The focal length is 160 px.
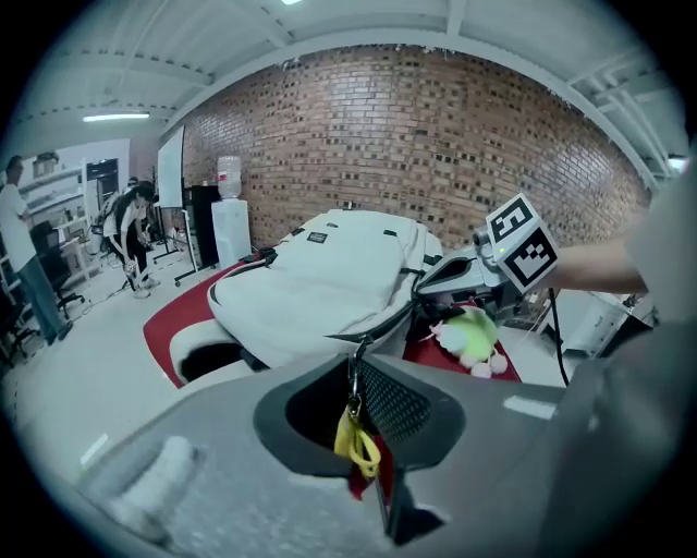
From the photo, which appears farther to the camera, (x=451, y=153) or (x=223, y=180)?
(x=223, y=180)

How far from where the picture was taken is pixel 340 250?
33.3 centimetres

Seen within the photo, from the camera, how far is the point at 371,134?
3.533 ft

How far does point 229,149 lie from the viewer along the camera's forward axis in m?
1.44

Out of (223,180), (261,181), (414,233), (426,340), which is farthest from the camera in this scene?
(261,181)

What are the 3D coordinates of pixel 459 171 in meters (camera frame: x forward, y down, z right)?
(1.004, -0.791, 0.830)

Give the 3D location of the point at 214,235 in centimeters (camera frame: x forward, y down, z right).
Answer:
(171.2, -49.2, -174.1)

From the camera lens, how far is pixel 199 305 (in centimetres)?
23.2

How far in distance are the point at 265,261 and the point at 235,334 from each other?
0.21 m

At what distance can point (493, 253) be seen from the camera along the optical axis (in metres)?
0.16

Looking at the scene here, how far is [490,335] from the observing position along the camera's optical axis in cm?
19.8

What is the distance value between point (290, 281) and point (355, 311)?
12.7cm

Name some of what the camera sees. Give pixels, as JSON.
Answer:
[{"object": "yellow cord tag", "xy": [358, 437]}]

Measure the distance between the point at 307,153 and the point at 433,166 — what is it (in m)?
1.09

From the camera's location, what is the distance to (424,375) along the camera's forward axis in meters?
0.07

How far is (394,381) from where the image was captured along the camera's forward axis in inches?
2.78

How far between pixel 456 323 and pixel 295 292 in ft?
0.81

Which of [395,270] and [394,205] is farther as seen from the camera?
[394,205]
